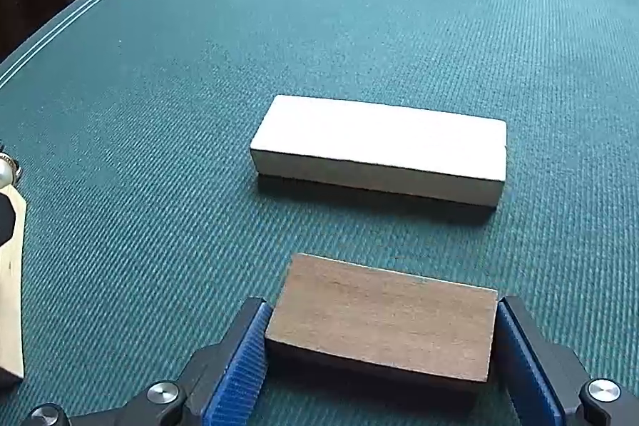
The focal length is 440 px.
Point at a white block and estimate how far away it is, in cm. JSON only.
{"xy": [377, 147], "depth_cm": 15.1}
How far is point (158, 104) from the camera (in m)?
0.197
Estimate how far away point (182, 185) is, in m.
0.162
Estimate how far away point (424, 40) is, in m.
0.224
